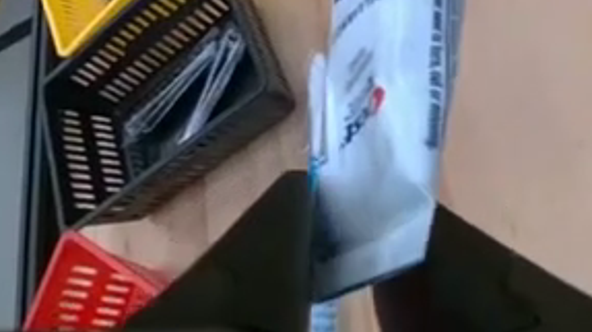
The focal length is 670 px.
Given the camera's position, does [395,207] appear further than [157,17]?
No

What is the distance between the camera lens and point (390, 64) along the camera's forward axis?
90 mm

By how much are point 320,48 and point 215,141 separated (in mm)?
79

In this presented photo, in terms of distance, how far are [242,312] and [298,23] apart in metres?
0.332

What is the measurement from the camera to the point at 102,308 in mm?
391

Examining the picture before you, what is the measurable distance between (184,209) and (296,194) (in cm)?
31.0

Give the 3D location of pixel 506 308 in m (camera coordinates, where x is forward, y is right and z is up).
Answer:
(0.065, 0.020, -0.013)

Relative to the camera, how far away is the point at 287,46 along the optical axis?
1.257ft

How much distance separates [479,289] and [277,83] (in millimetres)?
279

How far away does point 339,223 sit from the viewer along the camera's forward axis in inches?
3.63

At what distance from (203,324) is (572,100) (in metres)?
0.261

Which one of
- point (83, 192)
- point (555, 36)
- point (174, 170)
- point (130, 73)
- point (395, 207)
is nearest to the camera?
point (395, 207)

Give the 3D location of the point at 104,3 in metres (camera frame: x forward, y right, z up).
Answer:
(0.476, -0.141, 0.119)

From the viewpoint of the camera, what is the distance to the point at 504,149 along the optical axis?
0.300 m

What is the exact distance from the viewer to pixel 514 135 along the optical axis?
299 millimetres

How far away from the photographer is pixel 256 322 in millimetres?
63

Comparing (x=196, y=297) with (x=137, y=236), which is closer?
(x=196, y=297)

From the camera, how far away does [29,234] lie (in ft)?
1.481

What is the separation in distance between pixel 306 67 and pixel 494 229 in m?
0.139

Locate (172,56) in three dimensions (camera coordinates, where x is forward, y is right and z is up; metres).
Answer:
(0.429, -0.081, 0.071)

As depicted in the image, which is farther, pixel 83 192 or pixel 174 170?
pixel 83 192

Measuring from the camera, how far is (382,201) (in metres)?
0.090

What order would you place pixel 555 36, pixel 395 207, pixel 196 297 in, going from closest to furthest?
1. pixel 196 297
2. pixel 395 207
3. pixel 555 36
